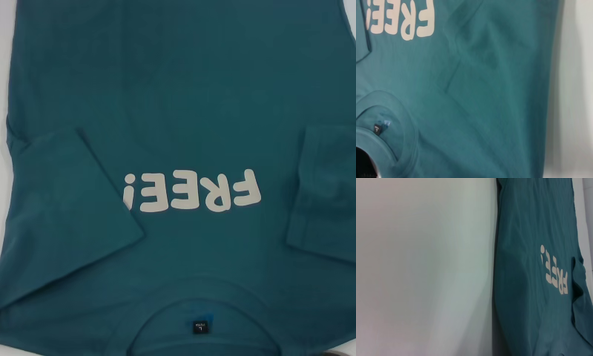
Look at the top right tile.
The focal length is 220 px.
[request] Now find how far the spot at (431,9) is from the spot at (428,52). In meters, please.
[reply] approximately 0.051 meters
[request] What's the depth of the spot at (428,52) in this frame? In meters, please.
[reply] approximately 0.279 meters
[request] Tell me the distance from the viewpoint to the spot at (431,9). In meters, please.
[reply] approximately 0.271 meters
